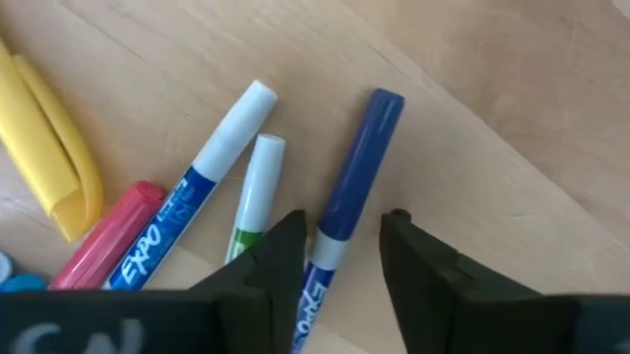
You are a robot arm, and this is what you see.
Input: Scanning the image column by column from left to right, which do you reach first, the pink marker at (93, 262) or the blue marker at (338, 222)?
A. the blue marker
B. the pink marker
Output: B
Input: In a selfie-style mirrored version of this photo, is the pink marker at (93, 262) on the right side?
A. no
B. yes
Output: B
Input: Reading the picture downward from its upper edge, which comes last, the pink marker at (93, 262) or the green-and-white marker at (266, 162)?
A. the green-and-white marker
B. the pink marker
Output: B
